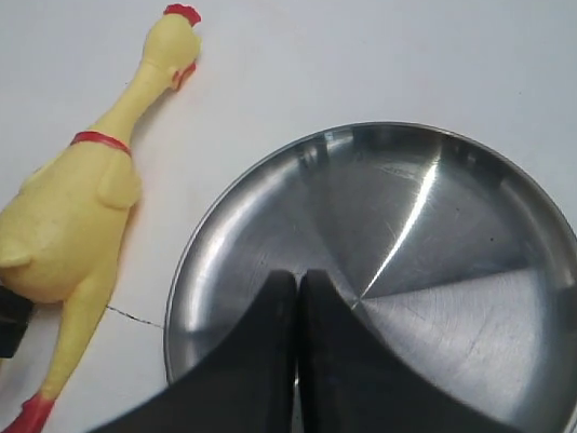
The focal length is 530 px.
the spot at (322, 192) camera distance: 15.4 inches.
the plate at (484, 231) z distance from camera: 13.5 inches.
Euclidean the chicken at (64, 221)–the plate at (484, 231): 10.9 inches.
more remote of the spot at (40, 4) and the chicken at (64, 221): The spot at (40, 4).
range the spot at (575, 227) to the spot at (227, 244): 9.0 inches.
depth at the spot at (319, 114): 17.0 inches.
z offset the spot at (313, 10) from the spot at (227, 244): 4.1 inches.
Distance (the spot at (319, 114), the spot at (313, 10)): 5.1 inches.
